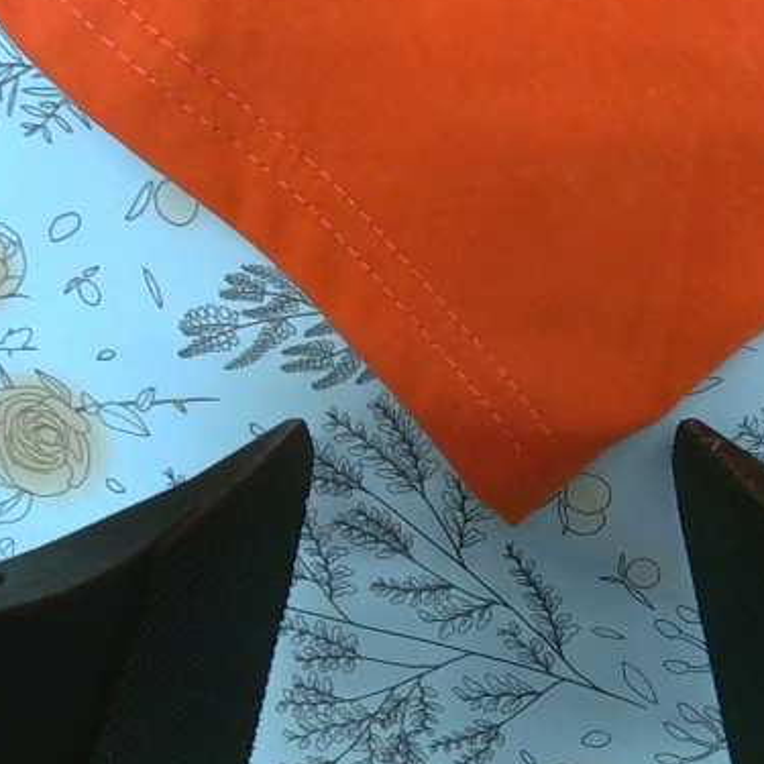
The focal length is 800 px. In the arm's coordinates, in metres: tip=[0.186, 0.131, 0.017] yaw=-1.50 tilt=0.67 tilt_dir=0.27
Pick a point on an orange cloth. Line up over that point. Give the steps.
Orange cloth: at (559, 104)
Where the gripper would land: (490, 439)
Error right in the image ~ 0.011 m
Error up in the image ~ 0.060 m
Image right, in the arm's axes = (cos(yaw), sin(yaw)) = (cos(-1.50), sin(-1.50)) = (0.071, -0.997)
Image up, in the arm's axes = (-sin(yaw), cos(yaw)) = (0.997, 0.071)
Move = error right * image right + error up * image up = 0.011 * (0.071, -0.997) + 0.060 * (0.997, 0.071) = (0.061, -0.007) m
New position = tip + move = (0.186, 0.131) + (0.061, -0.007) = (0.247, 0.124) m
Distance to move = sqrt(0.061**2 + (-0.007)**2) = 0.061 m
Lined up before the move (within 0.02 m)? 0.061 >= 0.02, so no
